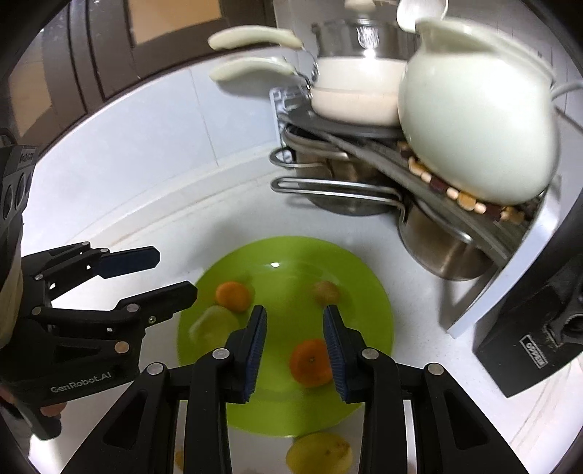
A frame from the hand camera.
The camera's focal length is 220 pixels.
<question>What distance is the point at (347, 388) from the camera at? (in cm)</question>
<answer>About 6 centimeters.</answer>
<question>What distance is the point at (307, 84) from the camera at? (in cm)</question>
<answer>About 26 centimeters.</answer>
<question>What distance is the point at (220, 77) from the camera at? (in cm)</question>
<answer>About 25 centimeters.</answer>
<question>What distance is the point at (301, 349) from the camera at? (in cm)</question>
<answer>About 17 centimeters.</answer>
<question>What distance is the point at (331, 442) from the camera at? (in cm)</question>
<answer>About 12 centimeters.</answer>
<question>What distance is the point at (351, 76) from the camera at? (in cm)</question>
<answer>About 19 centimeters.</answer>
